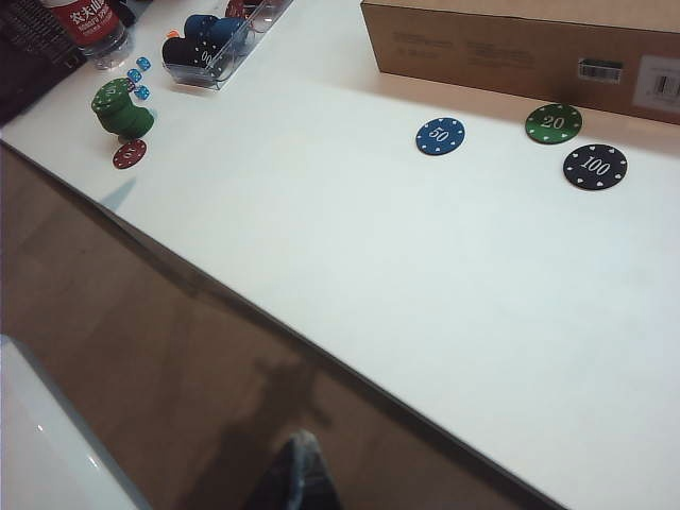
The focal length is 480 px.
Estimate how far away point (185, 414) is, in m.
1.041
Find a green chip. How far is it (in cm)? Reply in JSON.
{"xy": [554, 123], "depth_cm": 35.6}
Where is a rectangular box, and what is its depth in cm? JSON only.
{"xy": [532, 48], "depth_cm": 34.4}
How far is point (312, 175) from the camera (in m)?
0.410
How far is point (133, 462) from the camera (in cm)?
102.1
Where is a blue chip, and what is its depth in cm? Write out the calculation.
Pixel: (440, 136)
Opposite edges: (415, 136), (464, 136)
Apparent size = 464 - 415 = 49 px
Actual size ≈ 3.9 cm
Distance from the camera = focal length · actual size / apparent size = 480 · 3.9 / 49 = 38.2 cm
